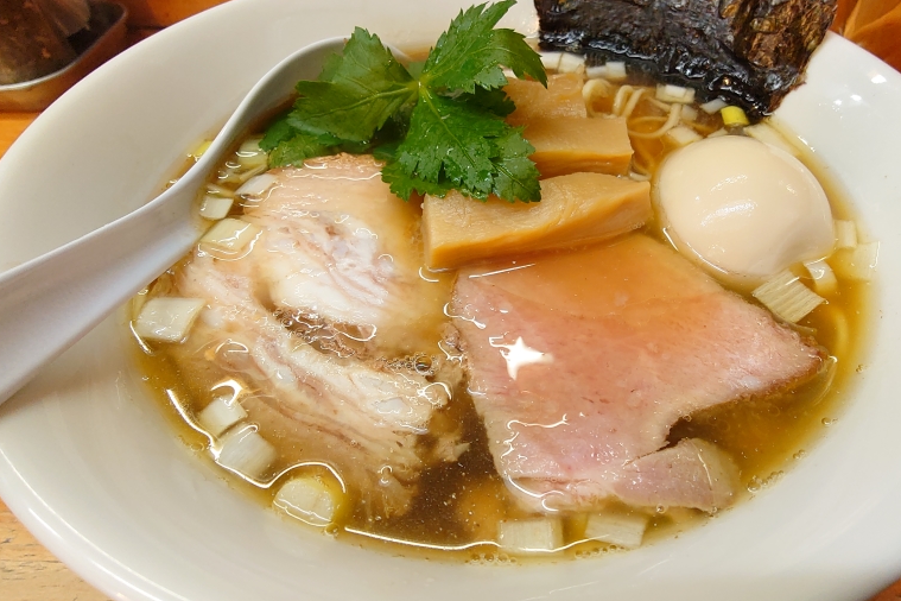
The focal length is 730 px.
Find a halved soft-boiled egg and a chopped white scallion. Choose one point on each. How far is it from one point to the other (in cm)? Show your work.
Halved soft-boiled egg: at (742, 207), depth ≈ 18.4 cm
Chopped white scallion: at (787, 297), depth ≈ 18.4 cm
Offset across the image ≈ 2.5 cm
Depth offset = 18.4 - 18.4 = 0.0 cm
Distance = sqrt(offset across the image^2 + depth offset^2) = sqrt(2.5^2 + 0.0^2) = 2.5 cm
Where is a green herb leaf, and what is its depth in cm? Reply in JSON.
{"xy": [423, 112], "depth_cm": 18.1}
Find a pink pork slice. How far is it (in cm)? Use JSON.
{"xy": [614, 371], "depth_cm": 16.6}
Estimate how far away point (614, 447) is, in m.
0.156
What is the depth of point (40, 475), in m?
0.122
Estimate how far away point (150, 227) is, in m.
0.166
